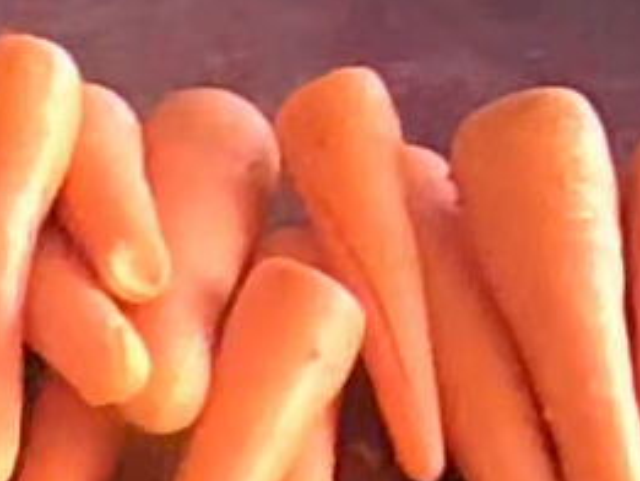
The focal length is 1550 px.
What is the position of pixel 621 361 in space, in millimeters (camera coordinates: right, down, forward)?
(115, 47, 597)

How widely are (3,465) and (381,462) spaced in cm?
16.1

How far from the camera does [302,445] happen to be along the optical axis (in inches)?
22.22

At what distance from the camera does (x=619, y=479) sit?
0.574m

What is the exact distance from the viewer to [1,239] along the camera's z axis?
557 mm

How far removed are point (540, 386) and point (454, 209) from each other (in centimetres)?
8.8

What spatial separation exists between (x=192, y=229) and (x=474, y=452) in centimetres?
14.3

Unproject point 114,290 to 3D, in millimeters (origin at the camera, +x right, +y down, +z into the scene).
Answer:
(-73, 18, 551)

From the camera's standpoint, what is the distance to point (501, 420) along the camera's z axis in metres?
0.594

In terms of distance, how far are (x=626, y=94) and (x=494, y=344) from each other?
25.2 cm

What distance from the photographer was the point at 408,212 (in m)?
0.637

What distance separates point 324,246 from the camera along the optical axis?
63.3 centimetres

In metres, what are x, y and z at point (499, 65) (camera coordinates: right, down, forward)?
(0.095, -0.093, 0.838)

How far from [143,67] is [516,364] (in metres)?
0.290

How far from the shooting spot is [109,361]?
0.513 metres

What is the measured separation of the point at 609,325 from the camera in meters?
0.601

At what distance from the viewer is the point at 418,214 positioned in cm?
65.0
